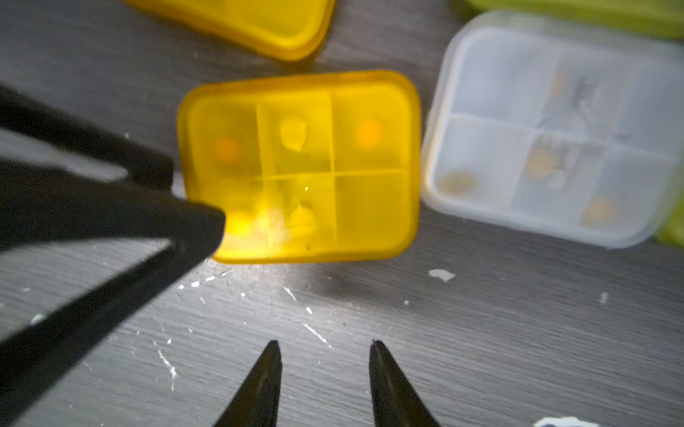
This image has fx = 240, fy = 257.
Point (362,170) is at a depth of 3.5 inches.
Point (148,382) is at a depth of 5.6 inches.
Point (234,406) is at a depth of 2.5 inches.
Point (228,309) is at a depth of 5.1 inches.
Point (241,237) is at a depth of 3.8 inches.
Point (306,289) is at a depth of 5.0 inches.
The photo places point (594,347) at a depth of 4.8 inches.
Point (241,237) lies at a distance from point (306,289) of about 1.8 inches.
